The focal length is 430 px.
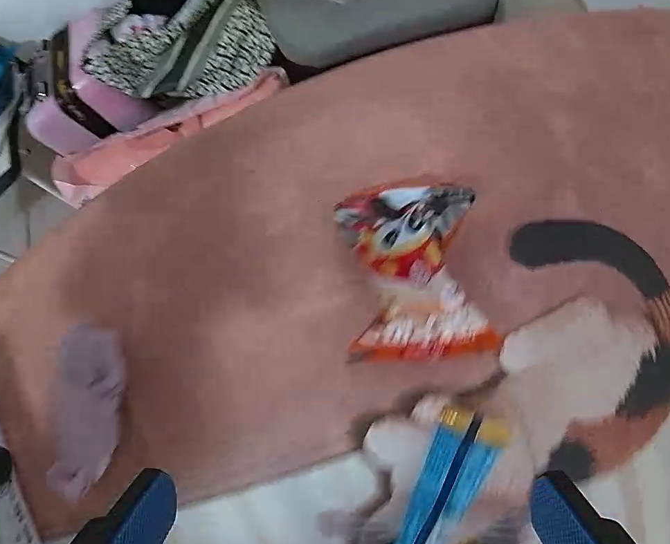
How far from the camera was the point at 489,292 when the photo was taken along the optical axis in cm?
24.7

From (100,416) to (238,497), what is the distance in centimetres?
10.8

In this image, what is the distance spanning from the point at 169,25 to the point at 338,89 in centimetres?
64.2

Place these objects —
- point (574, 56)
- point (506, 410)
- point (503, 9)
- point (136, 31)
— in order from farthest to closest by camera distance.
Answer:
1. point (136, 31)
2. point (503, 9)
3. point (574, 56)
4. point (506, 410)

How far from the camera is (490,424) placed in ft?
0.750

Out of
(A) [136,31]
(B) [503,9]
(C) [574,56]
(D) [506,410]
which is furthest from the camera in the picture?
(A) [136,31]

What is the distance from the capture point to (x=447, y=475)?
0.216 metres

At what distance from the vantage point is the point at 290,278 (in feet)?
0.875

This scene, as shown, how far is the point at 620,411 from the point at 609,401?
0.039 feet

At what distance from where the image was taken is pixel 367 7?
645 millimetres

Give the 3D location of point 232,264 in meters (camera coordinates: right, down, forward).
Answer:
(-0.066, -0.006, 0.274)

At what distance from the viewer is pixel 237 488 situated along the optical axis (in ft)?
0.809

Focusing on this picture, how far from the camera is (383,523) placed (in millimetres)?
229

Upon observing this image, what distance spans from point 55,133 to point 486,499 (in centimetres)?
94.8

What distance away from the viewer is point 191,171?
0.961 feet

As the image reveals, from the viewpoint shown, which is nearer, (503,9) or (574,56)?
(574,56)

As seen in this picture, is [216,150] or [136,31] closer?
[216,150]

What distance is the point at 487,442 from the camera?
220 millimetres

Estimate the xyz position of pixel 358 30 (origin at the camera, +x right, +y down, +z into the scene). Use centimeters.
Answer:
(3.4, -41.4, 64.1)

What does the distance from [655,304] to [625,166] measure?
10.0cm

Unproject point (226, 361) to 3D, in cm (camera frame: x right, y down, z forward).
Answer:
(-7.0, 5.6, 26.3)

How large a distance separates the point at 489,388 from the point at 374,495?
96mm

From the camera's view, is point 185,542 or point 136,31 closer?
point 185,542
